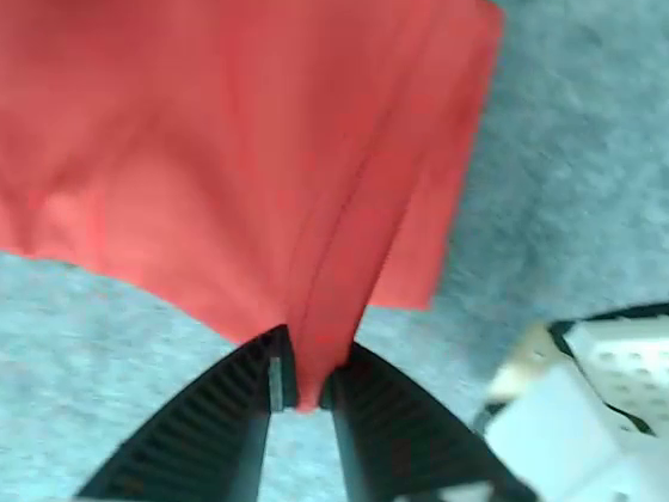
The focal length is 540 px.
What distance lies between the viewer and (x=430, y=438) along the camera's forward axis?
0.09 metres

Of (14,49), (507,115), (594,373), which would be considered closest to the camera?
(14,49)

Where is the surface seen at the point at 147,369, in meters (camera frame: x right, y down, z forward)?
(-0.076, 0.048, 0.218)

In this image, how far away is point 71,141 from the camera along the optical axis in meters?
0.17

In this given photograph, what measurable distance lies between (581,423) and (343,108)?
130 millimetres

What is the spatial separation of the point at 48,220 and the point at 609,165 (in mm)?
191

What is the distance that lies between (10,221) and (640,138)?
214 mm

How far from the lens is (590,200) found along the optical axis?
0.635 feet

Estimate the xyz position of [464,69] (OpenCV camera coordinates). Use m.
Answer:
(0.038, -0.054, 0.160)

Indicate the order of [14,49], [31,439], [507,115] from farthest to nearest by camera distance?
[31,439]
[507,115]
[14,49]

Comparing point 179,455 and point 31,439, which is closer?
point 179,455

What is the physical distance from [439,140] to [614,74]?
65mm

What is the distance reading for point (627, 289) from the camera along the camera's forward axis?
0.674 feet

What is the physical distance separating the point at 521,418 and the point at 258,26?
0.539ft

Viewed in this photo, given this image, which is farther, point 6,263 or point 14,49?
point 6,263

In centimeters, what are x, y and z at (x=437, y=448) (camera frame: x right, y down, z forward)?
(1.7, 3.3, 9.1)

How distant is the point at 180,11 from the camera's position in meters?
0.16

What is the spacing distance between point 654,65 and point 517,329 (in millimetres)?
103

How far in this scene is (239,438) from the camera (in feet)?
0.31

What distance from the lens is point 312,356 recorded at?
0.420ft

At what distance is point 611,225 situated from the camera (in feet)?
0.65

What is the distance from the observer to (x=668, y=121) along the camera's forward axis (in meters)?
0.18

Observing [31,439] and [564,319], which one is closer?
[564,319]
